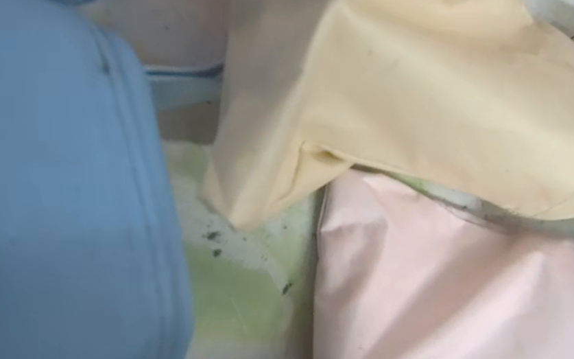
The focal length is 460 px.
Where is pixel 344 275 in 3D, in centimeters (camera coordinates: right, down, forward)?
(1.5, 2.3, 11.5)

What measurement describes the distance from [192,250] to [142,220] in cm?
3.8

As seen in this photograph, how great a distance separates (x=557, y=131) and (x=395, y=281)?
0.052 m

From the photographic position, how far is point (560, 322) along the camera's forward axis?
0.129m

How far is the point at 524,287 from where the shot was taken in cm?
12.8

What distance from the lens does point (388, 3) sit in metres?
0.075

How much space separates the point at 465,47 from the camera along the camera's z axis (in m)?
0.087

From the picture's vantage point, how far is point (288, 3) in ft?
0.232

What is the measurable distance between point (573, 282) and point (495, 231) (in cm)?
2.9

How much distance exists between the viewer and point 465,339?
0.386 feet

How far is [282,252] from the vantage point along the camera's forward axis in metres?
0.115

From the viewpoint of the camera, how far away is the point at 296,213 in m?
0.118

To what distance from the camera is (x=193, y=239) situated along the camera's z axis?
10.2 cm

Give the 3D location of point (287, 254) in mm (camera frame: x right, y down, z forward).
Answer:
(1, 18, 115)

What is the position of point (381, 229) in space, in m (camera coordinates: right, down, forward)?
(0.025, 0.013, 0.120)

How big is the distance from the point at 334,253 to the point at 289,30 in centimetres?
6.1
